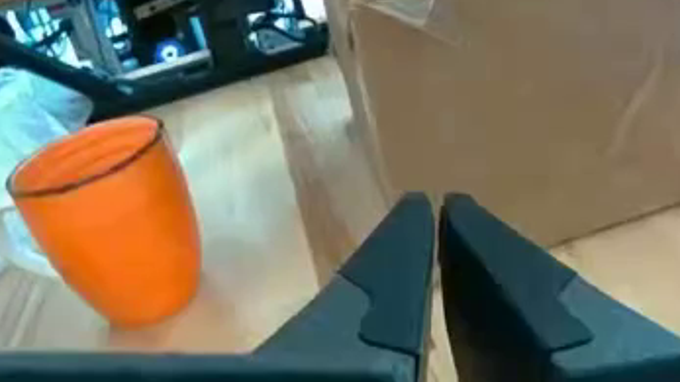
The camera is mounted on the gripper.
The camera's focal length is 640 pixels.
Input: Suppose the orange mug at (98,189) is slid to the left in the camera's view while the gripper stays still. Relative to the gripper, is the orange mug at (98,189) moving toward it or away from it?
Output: away from it
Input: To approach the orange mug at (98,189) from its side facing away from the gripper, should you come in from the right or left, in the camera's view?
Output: left
